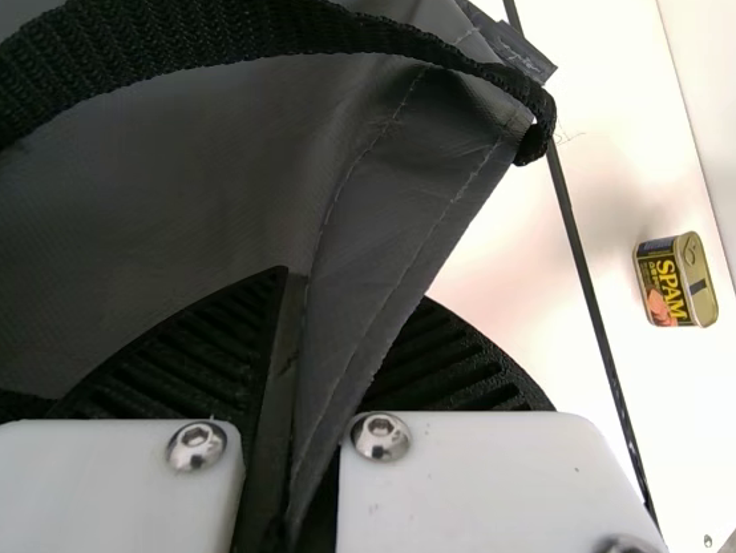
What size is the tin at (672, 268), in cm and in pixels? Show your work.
True size ~ 9.1 cm
Endpoints: (665, 238), (685, 324)
Size in the image = sqrt((685 - 665)**2 + (324 - 238)**2) = 88 px
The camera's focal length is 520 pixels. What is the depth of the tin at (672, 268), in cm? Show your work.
Depth = focal length * true size / size in the image = 520 * 9.1 / 88 = 53.8 cm
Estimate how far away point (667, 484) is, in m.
0.529
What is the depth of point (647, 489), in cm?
51.2
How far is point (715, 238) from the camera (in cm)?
65.9
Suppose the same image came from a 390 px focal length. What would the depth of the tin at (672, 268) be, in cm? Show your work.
Depth = focal length * true size / size in the image = 390 * 9.1 / 88 = 40.3 cm
